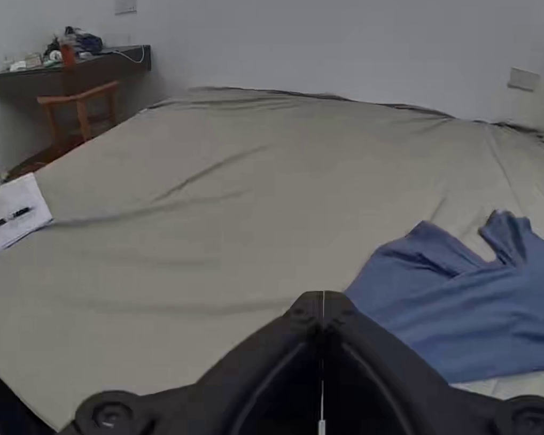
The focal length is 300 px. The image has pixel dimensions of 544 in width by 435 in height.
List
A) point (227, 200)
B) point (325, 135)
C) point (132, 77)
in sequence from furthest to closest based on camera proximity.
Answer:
point (132, 77) > point (325, 135) > point (227, 200)

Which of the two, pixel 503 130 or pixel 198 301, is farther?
pixel 503 130

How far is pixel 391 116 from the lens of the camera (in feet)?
3.807

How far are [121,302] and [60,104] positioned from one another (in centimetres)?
114.6

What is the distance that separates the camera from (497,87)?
1078 millimetres

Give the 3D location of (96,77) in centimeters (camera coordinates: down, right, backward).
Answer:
(-59.6, -84.3, -117.9)

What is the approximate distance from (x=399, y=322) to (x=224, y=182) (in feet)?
1.649

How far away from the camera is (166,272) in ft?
1.635

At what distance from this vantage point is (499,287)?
0.404 m

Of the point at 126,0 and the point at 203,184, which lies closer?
the point at 203,184

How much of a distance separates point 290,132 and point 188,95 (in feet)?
2.228

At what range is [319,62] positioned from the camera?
1280 mm

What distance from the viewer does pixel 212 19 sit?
128.5 cm

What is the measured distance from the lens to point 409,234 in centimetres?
55.5

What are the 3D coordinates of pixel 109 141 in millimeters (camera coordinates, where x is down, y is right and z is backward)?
(-236, -568, -946)

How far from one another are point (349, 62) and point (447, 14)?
1.708 ft

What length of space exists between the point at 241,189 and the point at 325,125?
50.3cm

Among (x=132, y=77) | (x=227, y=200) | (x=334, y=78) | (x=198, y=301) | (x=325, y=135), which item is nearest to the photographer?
(x=198, y=301)

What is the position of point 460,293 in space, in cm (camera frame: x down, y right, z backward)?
(13.2, 28.8, -41.0)

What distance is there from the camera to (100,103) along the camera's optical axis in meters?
1.420

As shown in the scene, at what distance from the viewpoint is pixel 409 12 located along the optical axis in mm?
1019

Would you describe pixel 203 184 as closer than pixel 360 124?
Yes

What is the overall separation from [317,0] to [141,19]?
0.997 m
